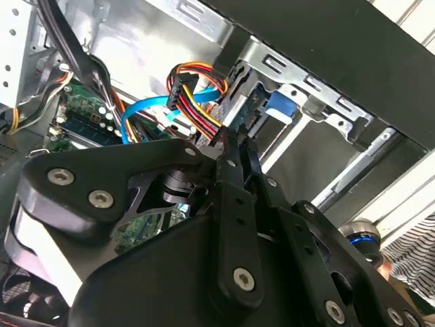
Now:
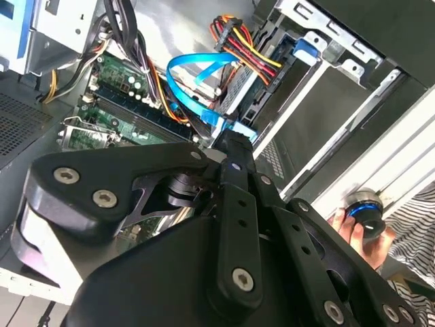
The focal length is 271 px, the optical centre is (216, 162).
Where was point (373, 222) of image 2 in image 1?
[371, 256]
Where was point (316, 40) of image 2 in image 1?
[293, 93]
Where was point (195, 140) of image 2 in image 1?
hidden
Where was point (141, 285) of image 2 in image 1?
on the gripper
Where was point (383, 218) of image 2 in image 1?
[381, 248]
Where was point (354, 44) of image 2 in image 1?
[339, 101]
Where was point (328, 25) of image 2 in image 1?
[306, 79]
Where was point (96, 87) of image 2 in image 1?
[64, 119]
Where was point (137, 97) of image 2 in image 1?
[109, 128]
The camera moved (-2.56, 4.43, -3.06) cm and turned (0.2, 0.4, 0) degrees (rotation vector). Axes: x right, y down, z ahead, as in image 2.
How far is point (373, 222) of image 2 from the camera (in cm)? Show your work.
In image 1: (371, 256)
Lens distortion: small
Corrected for the turn = (371, 256) rotated by (-0.2, -0.4, 0) degrees = (369, 257)
Shift in y = 257 − 222 = 35 px
Pixels from centre = 257 − 162 = 95 px
Depth = (focal length × move down − pixels from centre × move ahead) / shift = (271 × 4.43 − 95 × (-3.06)) / 35 = (1200.53 − (-290.7)) / 35 = 1491.23 / 35 = 42.6 cm
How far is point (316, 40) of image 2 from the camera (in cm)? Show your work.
In image 1: (293, 93)
Lens distortion: small
Corrected for the turn = (293, 93) rotated by (-0.2, -0.4, 0) degrees = (291, 94)
Shift in y = 94 − 40 = 54 px
Pixels from centre = 94 − 162 = -68 px
Depth = (focal length × move down − pixels from centre × move ahead) / shift = (271 × 4.43 − (-68) × (-3.06)) / 54 = (1200.53 − 208.08) / 54 = 992.45 / 54 = 18.4 cm
